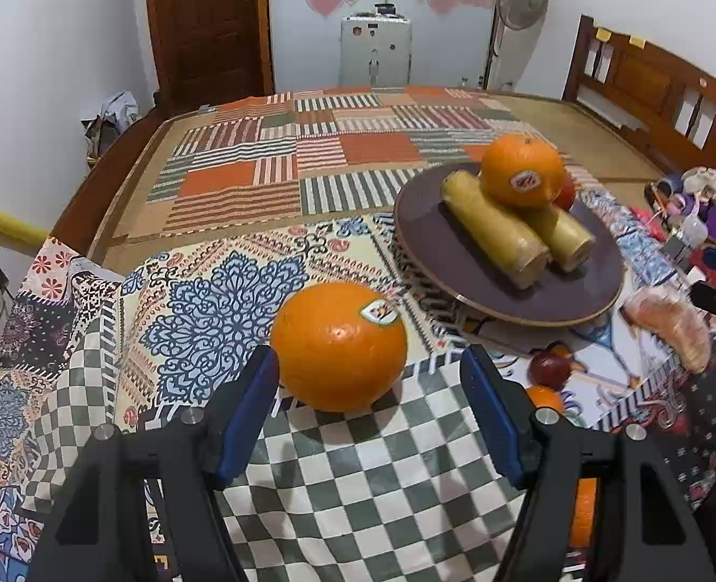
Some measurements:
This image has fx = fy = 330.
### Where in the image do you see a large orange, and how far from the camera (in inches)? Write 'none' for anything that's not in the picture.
(339, 346), 5.3 inches

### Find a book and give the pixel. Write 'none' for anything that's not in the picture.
none

